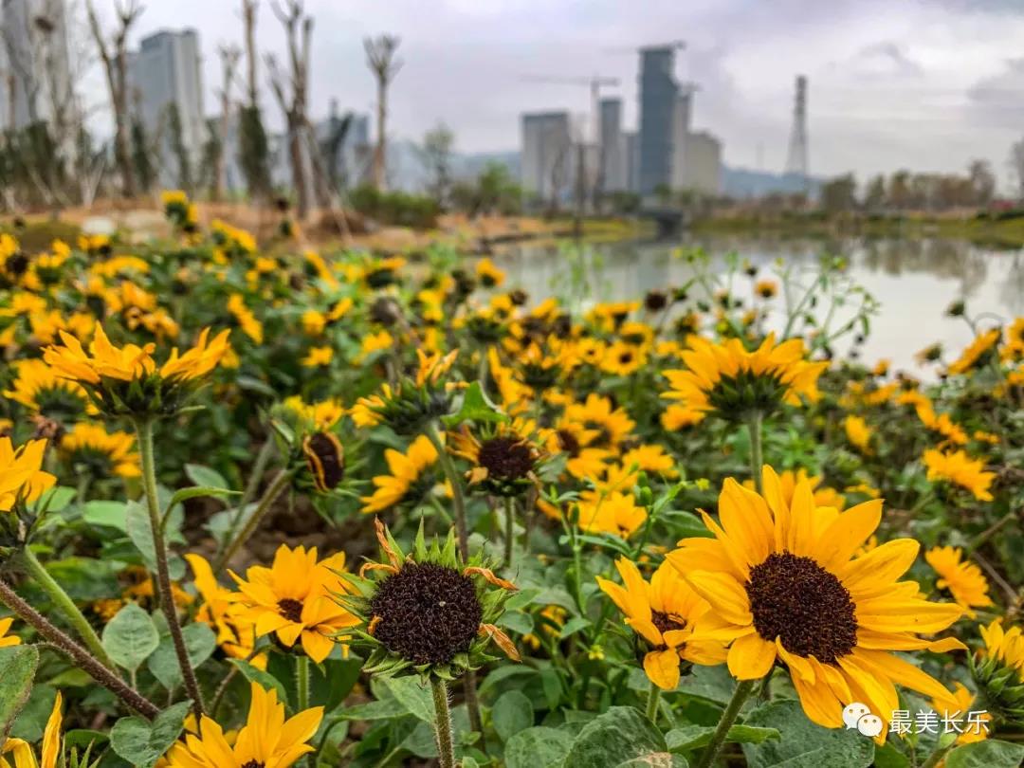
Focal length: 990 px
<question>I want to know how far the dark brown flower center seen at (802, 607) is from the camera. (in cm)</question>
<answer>41.1 cm</answer>
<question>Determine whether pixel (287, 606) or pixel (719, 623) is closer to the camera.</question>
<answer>pixel (719, 623)</answer>
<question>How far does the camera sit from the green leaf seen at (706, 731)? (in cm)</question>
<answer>44.5 cm</answer>
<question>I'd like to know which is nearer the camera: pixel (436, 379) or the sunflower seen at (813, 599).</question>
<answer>the sunflower seen at (813, 599)</answer>
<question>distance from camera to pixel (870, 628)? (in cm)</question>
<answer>41.8 cm</answer>
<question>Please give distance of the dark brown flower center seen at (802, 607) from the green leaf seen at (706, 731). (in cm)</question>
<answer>7.9 cm</answer>
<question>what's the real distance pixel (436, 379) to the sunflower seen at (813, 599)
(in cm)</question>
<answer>29.8 cm</answer>
